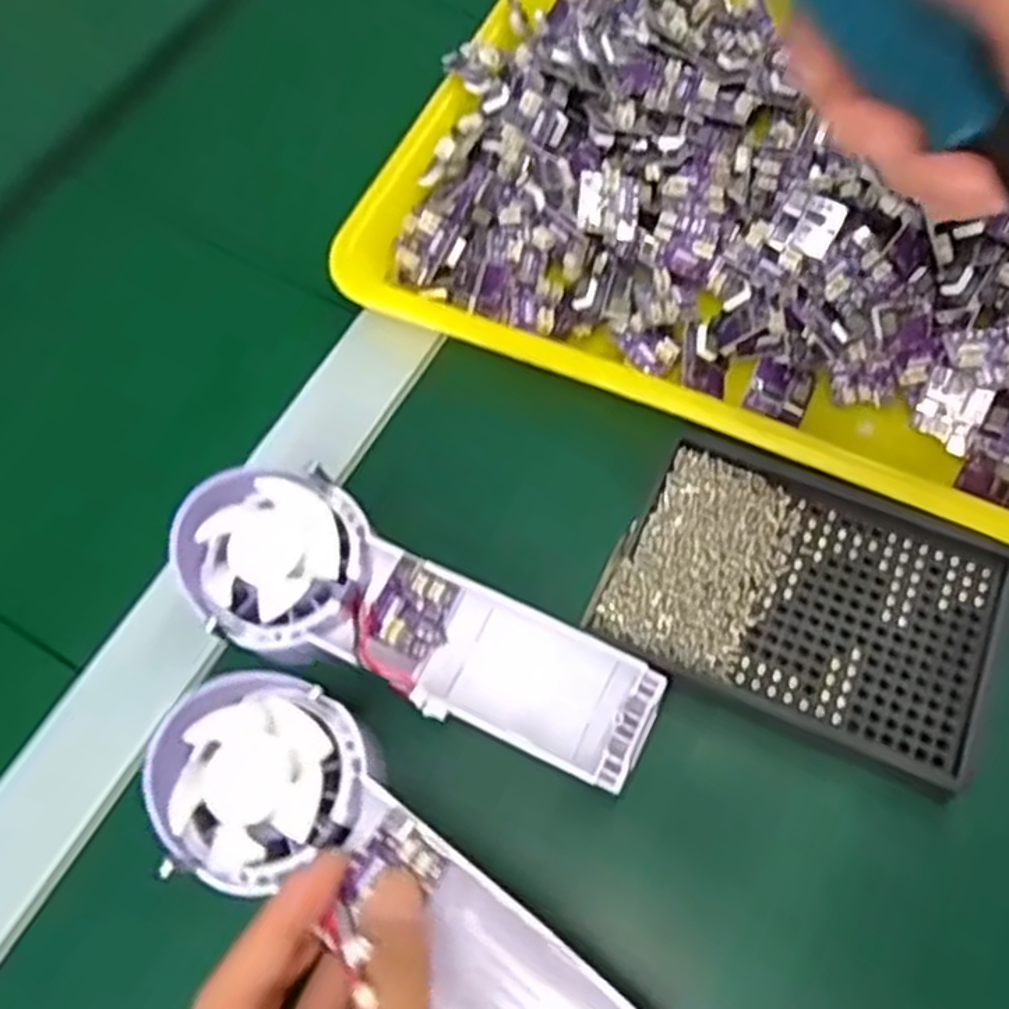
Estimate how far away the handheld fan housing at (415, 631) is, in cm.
31.9
